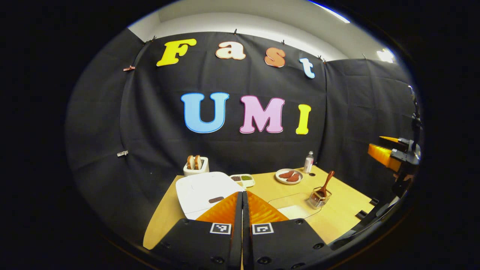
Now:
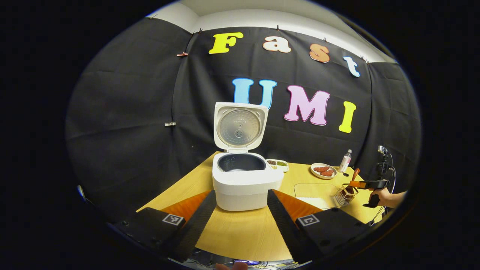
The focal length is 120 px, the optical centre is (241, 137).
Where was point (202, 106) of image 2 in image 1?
[152, 128]
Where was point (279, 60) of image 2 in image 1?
[231, 69]
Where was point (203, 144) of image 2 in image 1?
[161, 169]
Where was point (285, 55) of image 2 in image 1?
[238, 63]
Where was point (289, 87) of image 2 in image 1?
[242, 98]
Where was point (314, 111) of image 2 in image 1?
[270, 120]
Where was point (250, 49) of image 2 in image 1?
[202, 58]
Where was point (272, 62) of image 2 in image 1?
[224, 71]
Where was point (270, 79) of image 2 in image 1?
[222, 91]
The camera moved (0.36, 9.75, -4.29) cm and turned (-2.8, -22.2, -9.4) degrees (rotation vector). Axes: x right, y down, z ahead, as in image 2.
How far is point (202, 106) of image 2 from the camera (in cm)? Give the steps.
Same point in image 1: (152, 128)
Lens distortion: too large to triangulate
Depth ≈ 90.1 cm
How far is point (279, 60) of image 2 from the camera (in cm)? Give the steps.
Same point in image 1: (231, 69)
Lens distortion: too large to triangulate
Depth ≈ 73.1 cm
